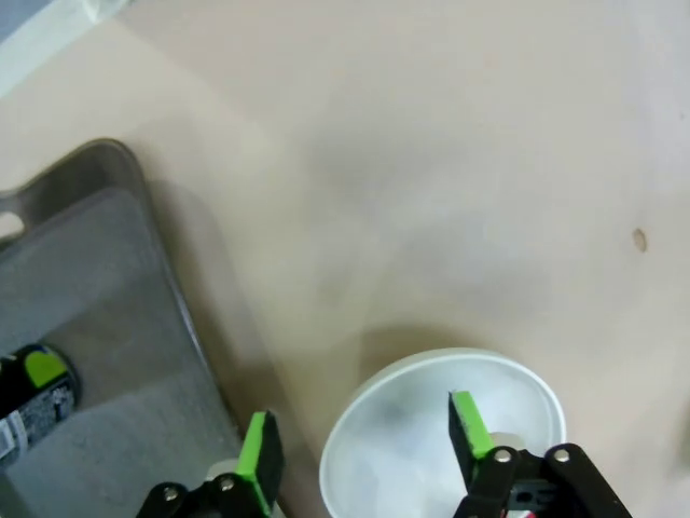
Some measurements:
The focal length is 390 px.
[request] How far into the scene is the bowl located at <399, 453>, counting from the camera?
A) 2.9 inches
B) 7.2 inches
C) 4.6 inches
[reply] B
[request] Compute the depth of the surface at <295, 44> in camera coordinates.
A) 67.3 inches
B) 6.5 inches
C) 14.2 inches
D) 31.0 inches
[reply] B
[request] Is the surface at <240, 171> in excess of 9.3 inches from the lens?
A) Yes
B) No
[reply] B
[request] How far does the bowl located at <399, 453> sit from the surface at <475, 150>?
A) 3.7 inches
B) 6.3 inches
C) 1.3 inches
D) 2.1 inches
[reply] B
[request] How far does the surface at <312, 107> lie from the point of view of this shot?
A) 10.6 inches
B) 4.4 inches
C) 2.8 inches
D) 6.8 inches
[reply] D
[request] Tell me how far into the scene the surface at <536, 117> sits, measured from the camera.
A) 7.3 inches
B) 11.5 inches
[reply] A
